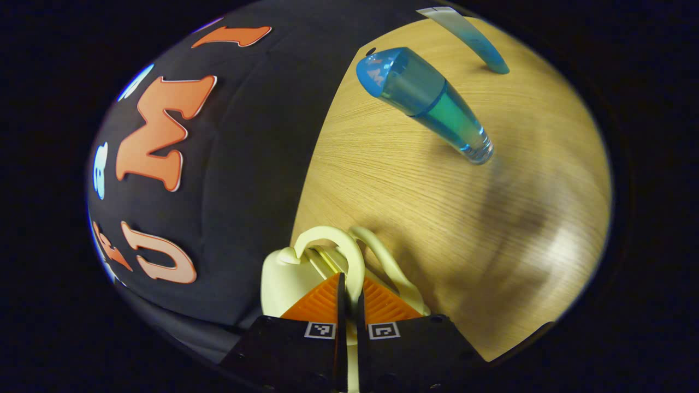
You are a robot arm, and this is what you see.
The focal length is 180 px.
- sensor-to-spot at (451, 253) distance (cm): 17.1
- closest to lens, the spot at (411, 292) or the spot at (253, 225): spot at (411, 292)
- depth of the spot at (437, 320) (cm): 6.3
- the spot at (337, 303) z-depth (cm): 9.6
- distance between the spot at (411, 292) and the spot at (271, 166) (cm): 44.3
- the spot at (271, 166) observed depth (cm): 42.8
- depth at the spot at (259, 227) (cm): 46.2
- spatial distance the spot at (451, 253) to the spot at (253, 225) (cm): 48.6
